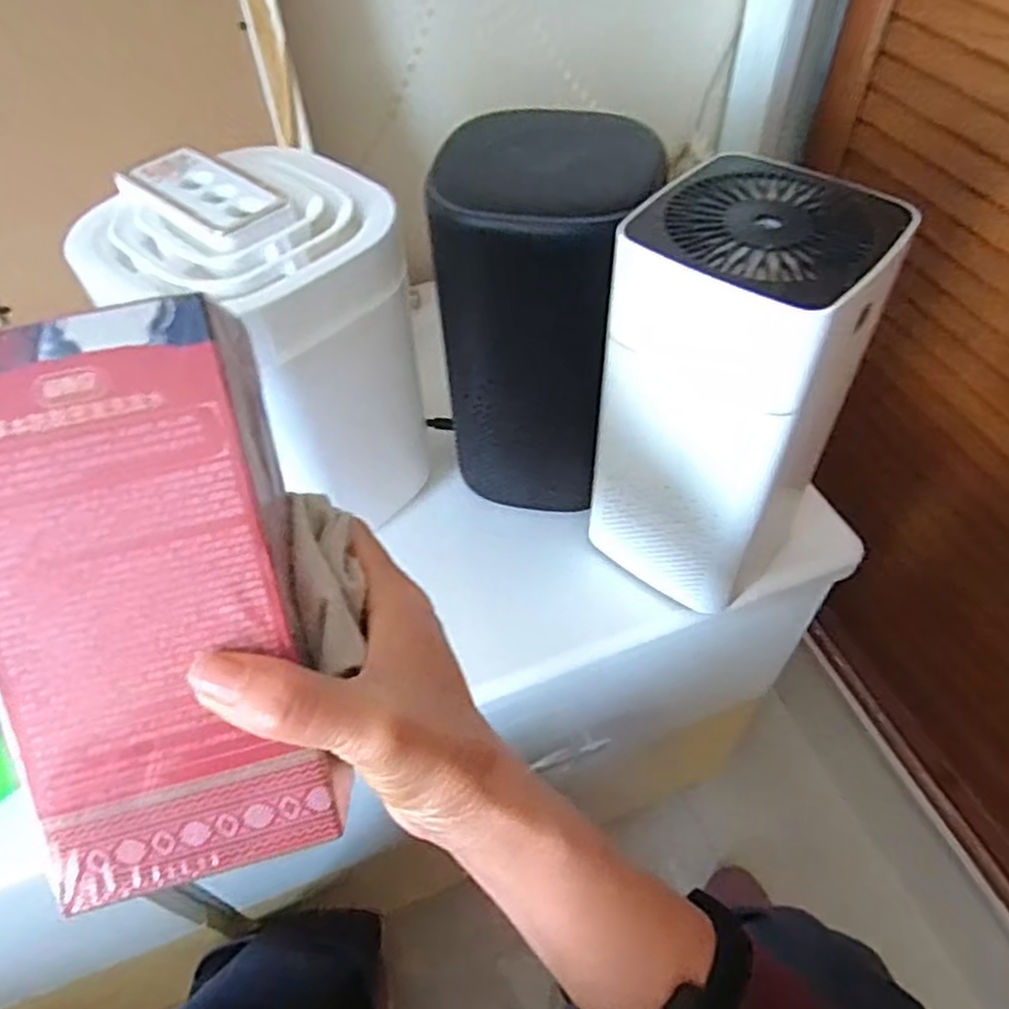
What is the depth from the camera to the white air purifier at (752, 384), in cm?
37.6
